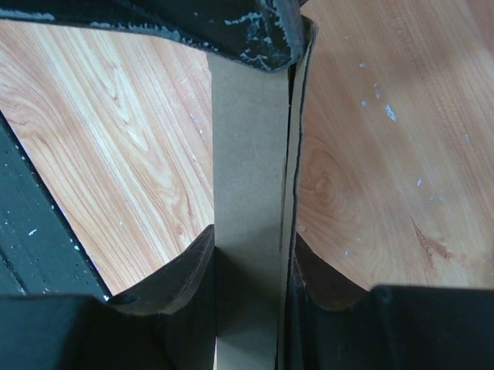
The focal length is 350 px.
Operator: Depth estimate for the cardboard at [258, 97], please. [centimeters] A rough figure will do. Use a full sentence.
Robot: The depth of the cardboard at [258, 97] is 9 centimetres.
